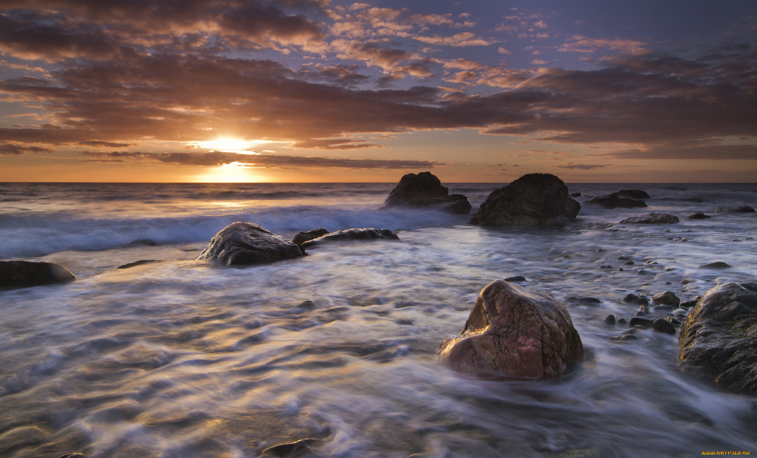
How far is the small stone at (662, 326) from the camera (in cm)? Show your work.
Edge pixels: (652, 324), (675, 329)
Actual size ≈ 20.6 cm
Apparent size = √((675 − 652)² + (329 − 324)²) = 24 px
Focal length ≈ 370 px
Depth = focal length × actual size ÷ apparent size = 370 × 20.6 ÷ 24 = 317.6 cm
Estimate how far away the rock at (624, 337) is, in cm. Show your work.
Edge pixels: (611, 339), (635, 336)
Actual size ≈ 20.3 cm
Apparent size = √((635 − 611)² + (339 − 336)²) = 24 px
Depth = focal length × actual size ÷ apparent size = 370 × 20.3 ÷ 24 = 313.0 cm
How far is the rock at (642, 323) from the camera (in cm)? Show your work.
Edge pixels: (629, 321), (652, 323)
Actual size ≈ 21.0 cm
Apparent size = √((652 − 629)² + (323 − 321)²) = 23 px
Depth = focal length × actual size ÷ apparent size = 370 × 21.0 ÷ 23 = 337.8 cm
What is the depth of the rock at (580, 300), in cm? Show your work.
Edge pixels: (564, 299), (600, 300)
Actual size ≈ 38.5 cm
Apparent size = √((600 − 564)² + (300 − 299)²) = 36 px
Depth = focal length × actual size ÷ apparent size = 370 × 38.5 ÷ 36 = 395.7 cm
